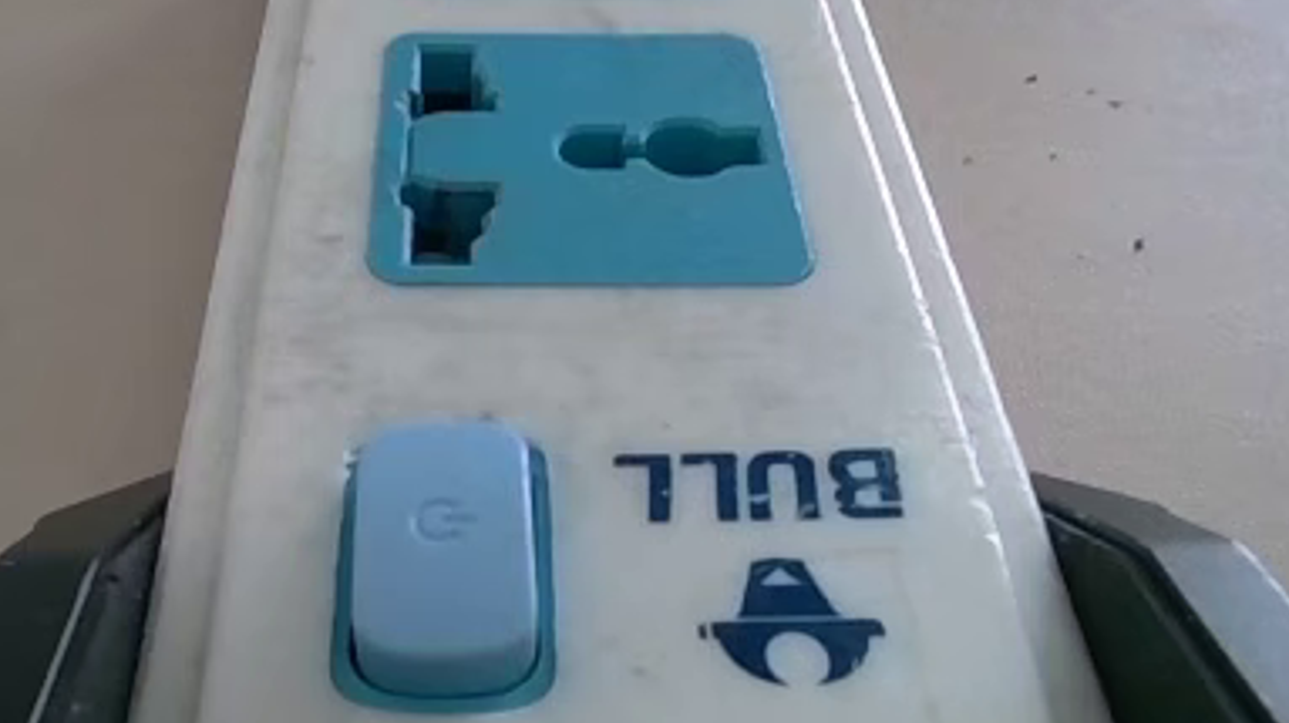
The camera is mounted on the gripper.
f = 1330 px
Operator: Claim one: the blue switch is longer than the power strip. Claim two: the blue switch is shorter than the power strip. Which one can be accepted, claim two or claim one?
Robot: Claim two.
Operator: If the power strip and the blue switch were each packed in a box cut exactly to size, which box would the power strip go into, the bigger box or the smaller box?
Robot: The bigger box.
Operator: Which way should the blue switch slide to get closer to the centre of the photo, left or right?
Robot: Right.
